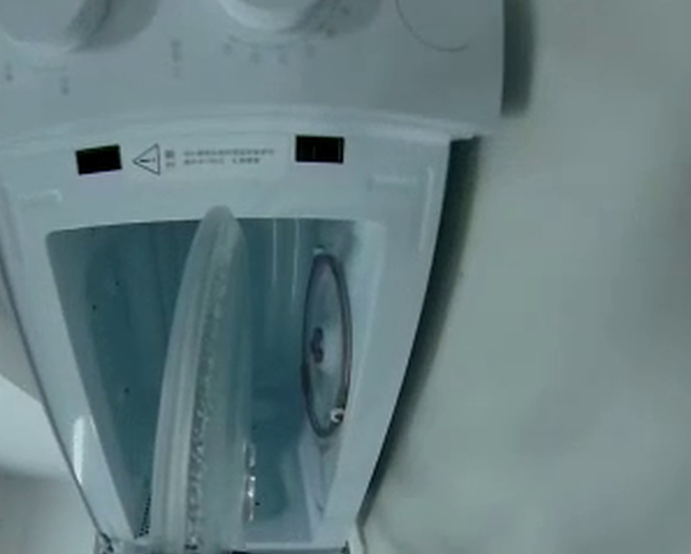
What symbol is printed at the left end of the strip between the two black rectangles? It is a triangle with an exclamation mark inside.
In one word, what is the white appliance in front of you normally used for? Heating
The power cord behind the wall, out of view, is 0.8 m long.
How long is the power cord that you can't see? 0.8 m
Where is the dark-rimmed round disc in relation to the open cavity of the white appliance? Inside it, on the right
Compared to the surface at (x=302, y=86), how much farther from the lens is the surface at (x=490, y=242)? 5.0cm.
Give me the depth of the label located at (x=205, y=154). 15.6cm.
